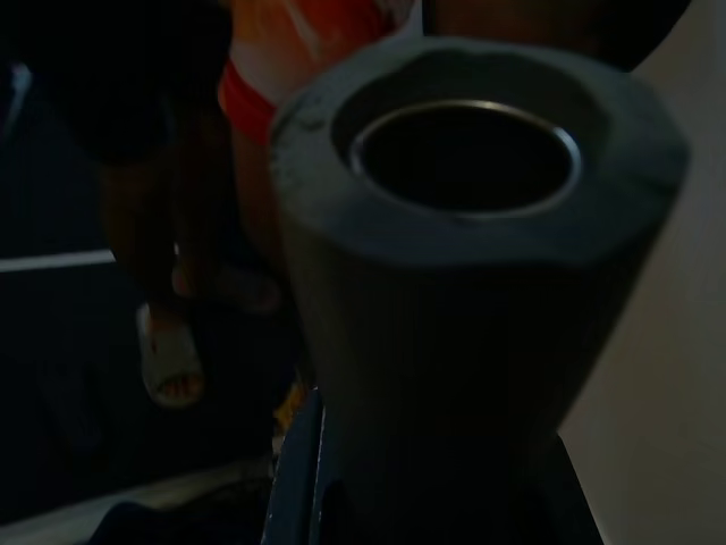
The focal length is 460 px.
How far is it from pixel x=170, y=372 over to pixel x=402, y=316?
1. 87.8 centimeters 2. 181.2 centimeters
1
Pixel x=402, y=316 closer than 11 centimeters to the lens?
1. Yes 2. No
1
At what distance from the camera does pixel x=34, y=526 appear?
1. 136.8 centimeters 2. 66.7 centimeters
2
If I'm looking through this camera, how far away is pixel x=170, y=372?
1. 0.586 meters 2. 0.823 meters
2
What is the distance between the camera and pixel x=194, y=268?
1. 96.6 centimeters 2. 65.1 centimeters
1
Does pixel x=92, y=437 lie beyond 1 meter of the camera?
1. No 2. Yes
1
